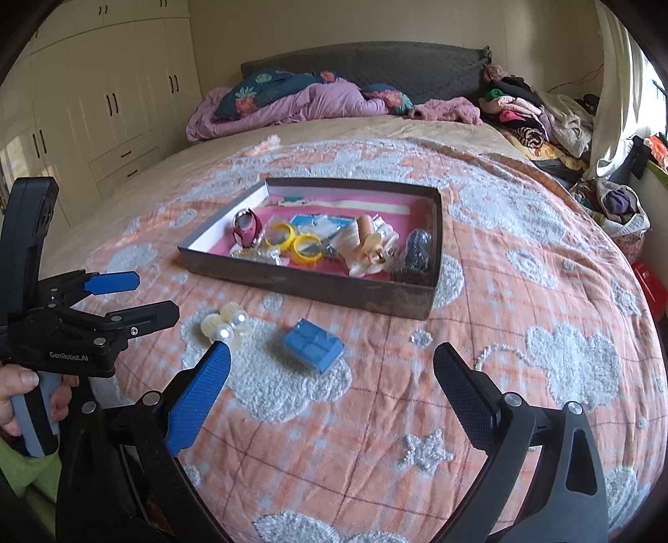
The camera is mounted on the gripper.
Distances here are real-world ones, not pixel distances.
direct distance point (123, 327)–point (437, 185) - 50.5 cm
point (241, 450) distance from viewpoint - 15.0 cm
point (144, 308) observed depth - 12.7 cm
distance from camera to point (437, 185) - 44.2 cm
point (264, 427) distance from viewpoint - 16.5 cm
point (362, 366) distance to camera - 19.8 cm
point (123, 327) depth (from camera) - 10.7 cm
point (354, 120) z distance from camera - 118.8 cm
